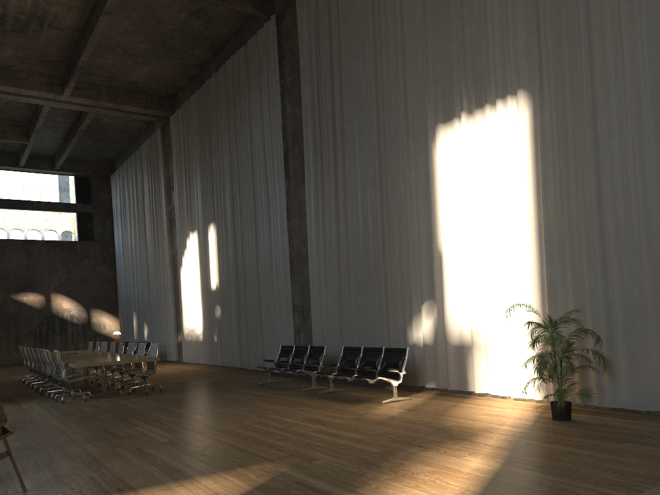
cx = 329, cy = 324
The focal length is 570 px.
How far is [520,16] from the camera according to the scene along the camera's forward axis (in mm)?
7914

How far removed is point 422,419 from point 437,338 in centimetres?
249

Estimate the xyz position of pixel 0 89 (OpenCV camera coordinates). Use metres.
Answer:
(-10.00, -7.13, 17.19)

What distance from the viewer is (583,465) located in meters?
4.89

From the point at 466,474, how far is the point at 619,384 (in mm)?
3370

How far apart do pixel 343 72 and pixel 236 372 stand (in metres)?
8.10

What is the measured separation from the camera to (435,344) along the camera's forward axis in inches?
377

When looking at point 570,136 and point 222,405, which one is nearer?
point 570,136

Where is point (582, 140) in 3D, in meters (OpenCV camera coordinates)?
(3.22, -2.33, 7.21)

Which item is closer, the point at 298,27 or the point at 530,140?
the point at 530,140

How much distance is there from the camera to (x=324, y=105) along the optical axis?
471 inches

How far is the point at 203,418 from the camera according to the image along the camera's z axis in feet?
27.2

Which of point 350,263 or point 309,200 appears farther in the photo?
point 309,200

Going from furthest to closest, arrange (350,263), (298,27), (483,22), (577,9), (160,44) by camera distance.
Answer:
(160,44), (298,27), (350,263), (483,22), (577,9)

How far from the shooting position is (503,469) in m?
4.88

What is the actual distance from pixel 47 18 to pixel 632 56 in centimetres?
1404

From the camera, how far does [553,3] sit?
749 centimetres

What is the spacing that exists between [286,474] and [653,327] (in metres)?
4.65

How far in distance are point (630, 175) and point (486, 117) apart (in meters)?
2.47

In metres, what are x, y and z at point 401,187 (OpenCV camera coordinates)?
(1.27, -2.44, 10.10)

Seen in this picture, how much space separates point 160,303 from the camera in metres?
21.6

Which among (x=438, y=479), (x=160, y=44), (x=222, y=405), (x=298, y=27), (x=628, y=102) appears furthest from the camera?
(x=160, y=44)

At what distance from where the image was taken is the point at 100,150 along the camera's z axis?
25317mm
